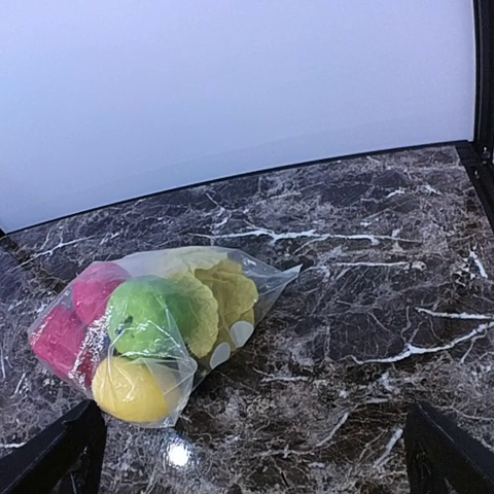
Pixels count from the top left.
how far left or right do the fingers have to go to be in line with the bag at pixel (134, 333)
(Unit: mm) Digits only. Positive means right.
-100
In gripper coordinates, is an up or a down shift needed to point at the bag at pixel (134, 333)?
down
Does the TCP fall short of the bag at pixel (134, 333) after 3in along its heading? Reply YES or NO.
YES.
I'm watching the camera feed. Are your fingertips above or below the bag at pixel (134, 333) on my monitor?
Below.
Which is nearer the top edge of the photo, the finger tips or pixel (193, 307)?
Pixel (193, 307).
